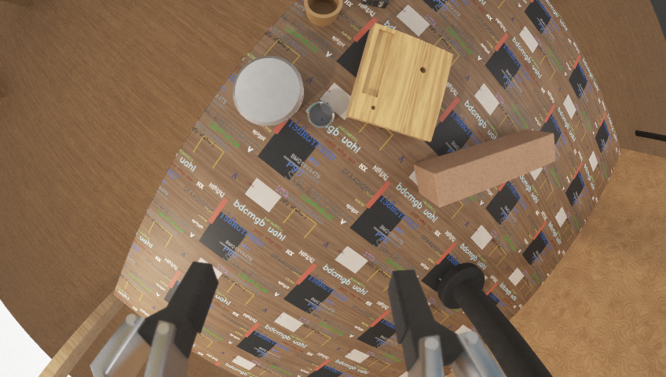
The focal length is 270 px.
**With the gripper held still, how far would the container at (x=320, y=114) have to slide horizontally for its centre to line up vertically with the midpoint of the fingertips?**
Around 3 in

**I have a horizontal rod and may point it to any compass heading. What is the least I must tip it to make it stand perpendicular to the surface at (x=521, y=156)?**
Around 90°

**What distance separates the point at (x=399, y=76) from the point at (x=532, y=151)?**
Around 9 in

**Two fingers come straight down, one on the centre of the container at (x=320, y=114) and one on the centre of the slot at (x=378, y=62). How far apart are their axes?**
Around 4 in

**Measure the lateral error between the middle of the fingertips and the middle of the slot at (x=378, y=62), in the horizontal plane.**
Around 6 in

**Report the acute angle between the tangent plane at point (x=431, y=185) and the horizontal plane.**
Around 90°

